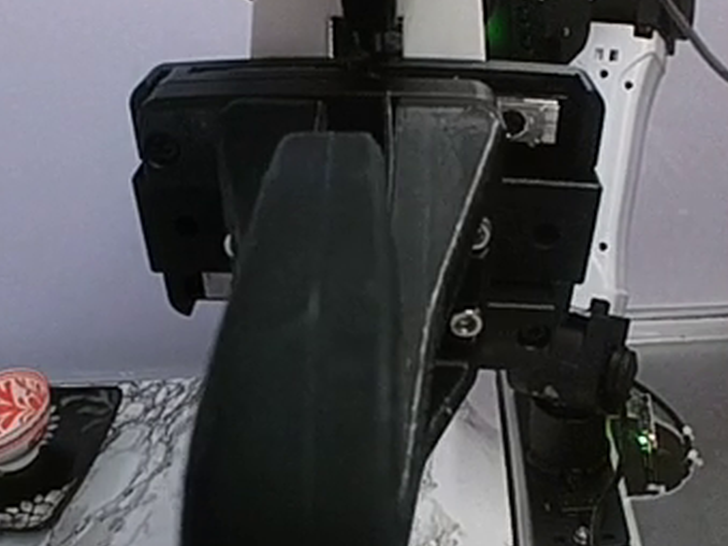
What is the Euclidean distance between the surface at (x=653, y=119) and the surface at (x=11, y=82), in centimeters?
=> I get 62cm.
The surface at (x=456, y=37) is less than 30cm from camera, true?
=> yes
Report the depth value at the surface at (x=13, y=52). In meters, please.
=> Maybe 0.64m.
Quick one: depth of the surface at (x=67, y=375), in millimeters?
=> About 820mm.
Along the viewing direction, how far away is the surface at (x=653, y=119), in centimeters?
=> Maybe 63cm.
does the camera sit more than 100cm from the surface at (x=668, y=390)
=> no
